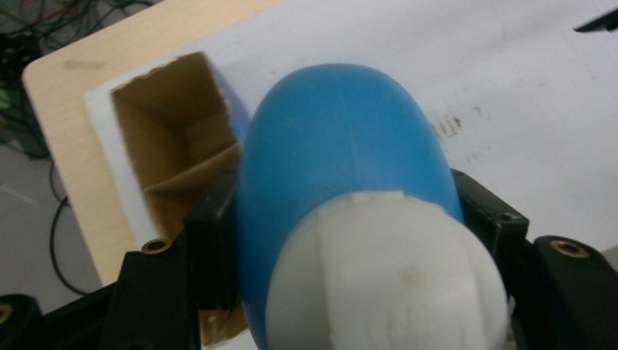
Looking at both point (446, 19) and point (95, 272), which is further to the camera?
point (95, 272)

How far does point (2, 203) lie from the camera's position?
1.131 metres

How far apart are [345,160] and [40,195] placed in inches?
56.47

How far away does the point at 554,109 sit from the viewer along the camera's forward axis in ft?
1.421

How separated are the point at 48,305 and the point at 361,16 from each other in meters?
1.374

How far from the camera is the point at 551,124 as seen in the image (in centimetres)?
43.2

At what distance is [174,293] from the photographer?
0.195ft

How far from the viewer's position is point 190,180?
0.301 meters

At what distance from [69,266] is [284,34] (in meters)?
1.164

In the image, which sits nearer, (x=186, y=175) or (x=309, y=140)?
(x=309, y=140)

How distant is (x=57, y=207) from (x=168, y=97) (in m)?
1.094

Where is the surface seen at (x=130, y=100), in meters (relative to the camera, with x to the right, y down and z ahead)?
(-0.180, -0.076, 0.316)

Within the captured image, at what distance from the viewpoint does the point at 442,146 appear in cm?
43.7

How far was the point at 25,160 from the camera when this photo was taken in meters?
1.133

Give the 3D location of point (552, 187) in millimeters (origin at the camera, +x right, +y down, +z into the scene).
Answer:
(332, 16, 427)

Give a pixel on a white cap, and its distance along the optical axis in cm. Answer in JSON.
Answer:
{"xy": [387, 281], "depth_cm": 5.1}

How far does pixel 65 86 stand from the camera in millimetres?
479

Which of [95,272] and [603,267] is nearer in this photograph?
[603,267]
